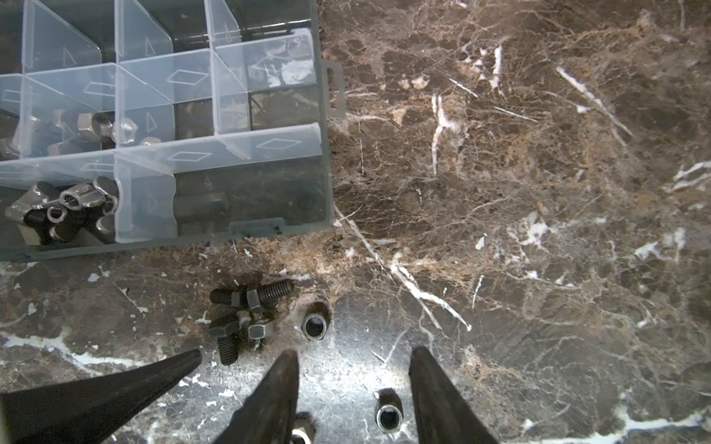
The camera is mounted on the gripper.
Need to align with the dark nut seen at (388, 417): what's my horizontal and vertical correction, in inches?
right: 1.0 in / down: 5.3 in
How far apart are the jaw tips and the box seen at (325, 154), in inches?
5.1 in
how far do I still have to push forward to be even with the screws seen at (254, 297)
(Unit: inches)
3.5 in
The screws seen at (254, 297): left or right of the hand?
left
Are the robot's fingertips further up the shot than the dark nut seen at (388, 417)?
yes
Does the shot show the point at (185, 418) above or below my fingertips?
below
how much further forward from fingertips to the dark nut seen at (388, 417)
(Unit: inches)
2.0 in
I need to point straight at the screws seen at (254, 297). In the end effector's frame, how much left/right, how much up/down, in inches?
left: 3.2 in / down: 2.1 in
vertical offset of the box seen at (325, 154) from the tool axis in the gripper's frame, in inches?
up: 1.9 in
